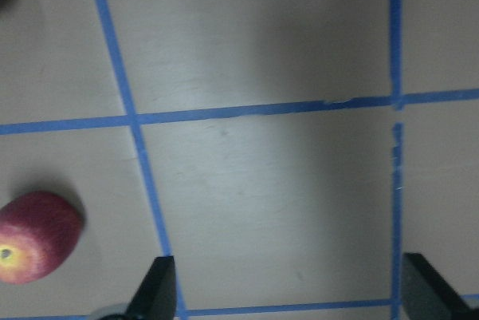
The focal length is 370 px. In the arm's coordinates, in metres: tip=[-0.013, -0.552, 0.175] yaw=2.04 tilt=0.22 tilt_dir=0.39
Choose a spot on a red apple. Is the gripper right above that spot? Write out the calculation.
Red apple: at (35, 236)
Spot straight below the gripper: (275, 125)
Offset right in the image ≈ -0.210 m
Offset up in the image ≈ -0.082 m
Image right, in the arm's axes = (cos(yaw), sin(yaw)) = (cos(2.04), sin(2.04)) = (-0.452, 0.892)
Image up, in the arm's axes = (-sin(yaw), cos(yaw)) = (-0.892, -0.452)
Move = offset right × image right + offset up × image up = -0.210 × (-0.452, 0.892) + (-0.082) × (-0.892, -0.452) = (0.168, -0.150) m
Goal = tip + move = (-0.013, -0.552) + (0.168, -0.150) = (0.155, -0.702) m
Distance to move = √(0.168² + (-0.150)²) = 0.225 m
Lined up (within 0.02 m)? 0.225 ≥ 0.02, so no
